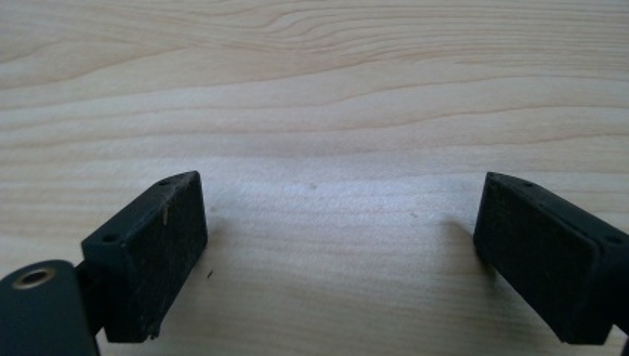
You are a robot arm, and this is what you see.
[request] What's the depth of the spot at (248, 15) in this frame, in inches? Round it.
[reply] 6 in
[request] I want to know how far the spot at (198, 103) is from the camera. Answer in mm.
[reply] 122 mm
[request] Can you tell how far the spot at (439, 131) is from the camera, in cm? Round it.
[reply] 12 cm
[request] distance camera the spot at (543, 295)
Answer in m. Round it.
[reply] 0.07 m
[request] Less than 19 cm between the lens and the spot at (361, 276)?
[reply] yes
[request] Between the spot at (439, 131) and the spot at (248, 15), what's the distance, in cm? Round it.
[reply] 10 cm
